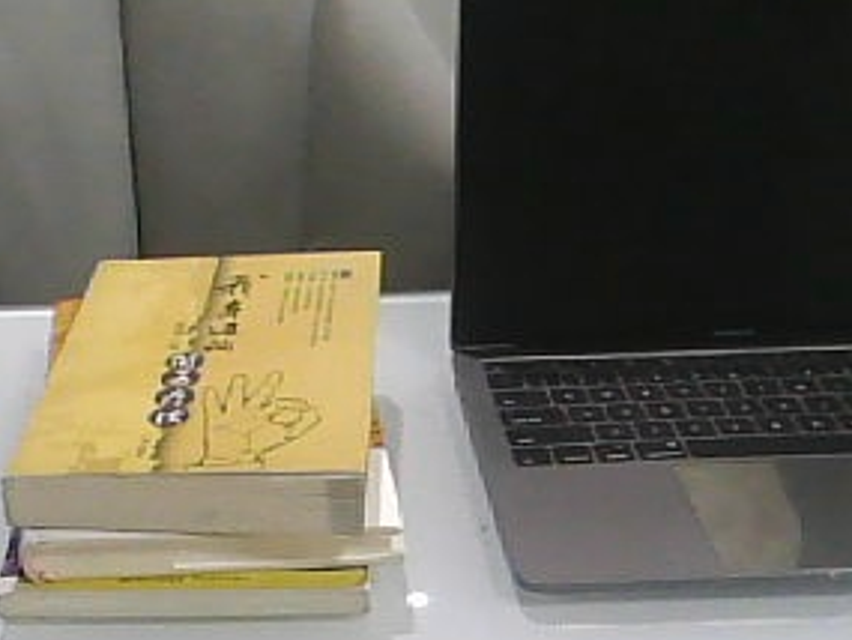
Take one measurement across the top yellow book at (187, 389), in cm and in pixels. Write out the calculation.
Physical size ≈ 14.4 cm
Endpoints: (45, 386), (371, 393)
Apparent size = √((371 − 45)² + (393 − 386)²) = 326 px
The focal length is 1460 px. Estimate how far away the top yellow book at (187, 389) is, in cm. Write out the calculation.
Distance = focal length × physical size ÷ apparent size = 1460 × 14.4 ÷ 326 = 64.5 cm
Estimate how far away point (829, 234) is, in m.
0.754
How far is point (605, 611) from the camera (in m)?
0.601
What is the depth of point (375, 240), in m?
1.055
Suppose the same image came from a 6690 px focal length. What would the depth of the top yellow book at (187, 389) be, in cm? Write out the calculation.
Distance = focal length × physical size ÷ apparent size = 6690 × 14.4 ÷ 326 = 295.5 cm
